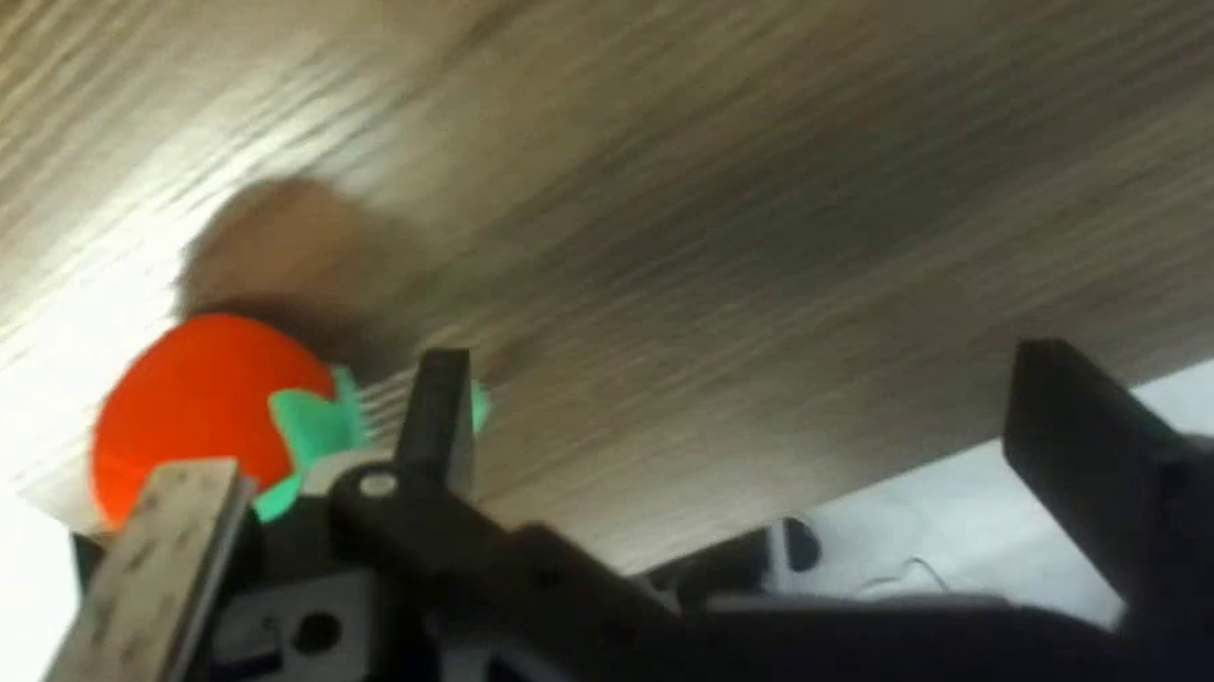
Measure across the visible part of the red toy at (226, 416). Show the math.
Actual size ≈ 4.9 cm
Edges: (92, 428), (358, 405)
Apparent size = sqrt((358 - 92)^2 + (428 - 405)^2) = 267 px
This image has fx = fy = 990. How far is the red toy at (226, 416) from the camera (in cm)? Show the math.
Depth = focal length * actual size / apparent size = 990 * 4.9 / 267 = 18.2 cm
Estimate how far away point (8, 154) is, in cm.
18.8
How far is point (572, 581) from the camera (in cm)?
9.1
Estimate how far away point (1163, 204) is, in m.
0.180
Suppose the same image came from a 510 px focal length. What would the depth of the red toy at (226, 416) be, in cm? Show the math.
Depth = focal length * actual size / apparent size = 510 * 4.9 / 267 = 9.4 cm
